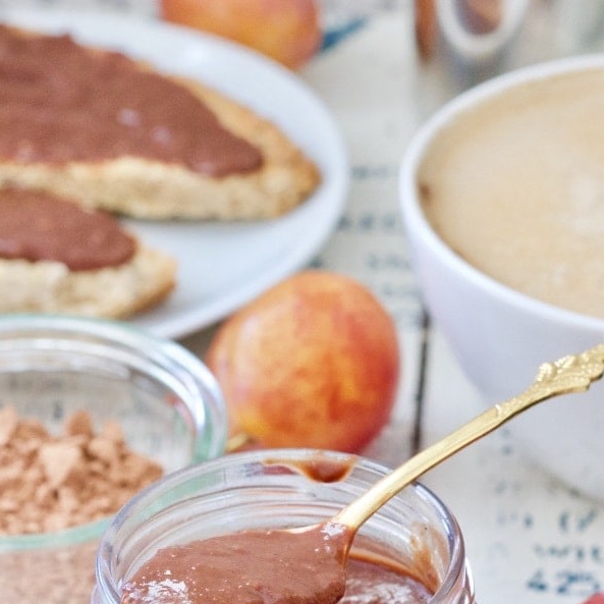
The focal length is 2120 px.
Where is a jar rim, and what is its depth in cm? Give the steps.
Location: (231, 483)
Endpoints: (96, 565), (457, 529)
Apparent size = sqrt((457 - 96)^2 + (565 - 529)^2) = 363 px
Real size: about 5.6 cm
Distance from the camera = focal length * real size / apparent size = 2120 * 5.6 / 363 = 32.7 cm
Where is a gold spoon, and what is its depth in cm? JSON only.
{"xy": [321, 550], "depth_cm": 32.3}
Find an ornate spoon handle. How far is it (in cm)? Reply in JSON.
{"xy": [558, 380], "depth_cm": 34.7}
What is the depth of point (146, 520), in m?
0.33
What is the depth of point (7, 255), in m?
0.49
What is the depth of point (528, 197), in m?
0.43
